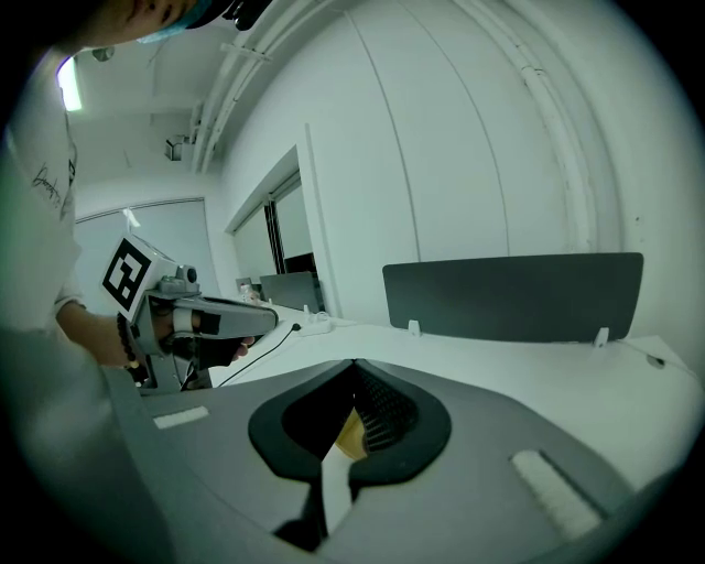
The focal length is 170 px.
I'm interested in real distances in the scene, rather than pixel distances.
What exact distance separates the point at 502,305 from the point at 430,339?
0.24 meters

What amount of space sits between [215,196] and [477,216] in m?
3.26

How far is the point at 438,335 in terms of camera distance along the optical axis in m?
0.50

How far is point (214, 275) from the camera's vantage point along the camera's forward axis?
211.5 cm

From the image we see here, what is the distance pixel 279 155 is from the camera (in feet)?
3.04

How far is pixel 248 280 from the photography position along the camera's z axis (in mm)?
1653

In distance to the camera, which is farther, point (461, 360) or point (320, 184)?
point (320, 184)

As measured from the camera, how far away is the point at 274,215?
144.1cm

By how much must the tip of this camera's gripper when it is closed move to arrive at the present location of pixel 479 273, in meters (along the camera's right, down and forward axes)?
(0.335, -0.066, 0.269)

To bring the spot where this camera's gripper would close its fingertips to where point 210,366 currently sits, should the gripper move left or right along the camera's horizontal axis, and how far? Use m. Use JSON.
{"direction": "left", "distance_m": 0.167}

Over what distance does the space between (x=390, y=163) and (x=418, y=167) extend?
11.3cm

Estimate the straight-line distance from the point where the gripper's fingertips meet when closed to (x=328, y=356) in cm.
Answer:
47.0

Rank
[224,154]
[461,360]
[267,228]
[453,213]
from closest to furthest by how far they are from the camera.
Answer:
[461,360]
[453,213]
[267,228]
[224,154]

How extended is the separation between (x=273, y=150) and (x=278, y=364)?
1.38m

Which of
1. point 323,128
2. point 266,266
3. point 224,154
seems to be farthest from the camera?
point 224,154

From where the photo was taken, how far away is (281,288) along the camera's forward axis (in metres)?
1.12

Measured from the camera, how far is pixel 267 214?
1.50m

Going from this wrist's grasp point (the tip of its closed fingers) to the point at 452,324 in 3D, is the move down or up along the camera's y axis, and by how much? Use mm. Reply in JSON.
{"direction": "down", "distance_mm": 87}

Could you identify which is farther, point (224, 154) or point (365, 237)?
point (224, 154)

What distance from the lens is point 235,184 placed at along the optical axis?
1.63m

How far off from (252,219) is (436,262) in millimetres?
2010

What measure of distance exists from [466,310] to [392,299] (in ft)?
0.78

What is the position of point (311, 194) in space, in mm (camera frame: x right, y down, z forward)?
(-228, -451, 820)

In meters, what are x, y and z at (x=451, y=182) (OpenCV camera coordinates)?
(0.319, -0.317, 0.457)

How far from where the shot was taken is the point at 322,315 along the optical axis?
32.24 inches

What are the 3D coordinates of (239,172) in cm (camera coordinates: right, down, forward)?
(-130.1, -121.2, 148.4)

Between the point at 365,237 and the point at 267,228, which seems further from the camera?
the point at 267,228
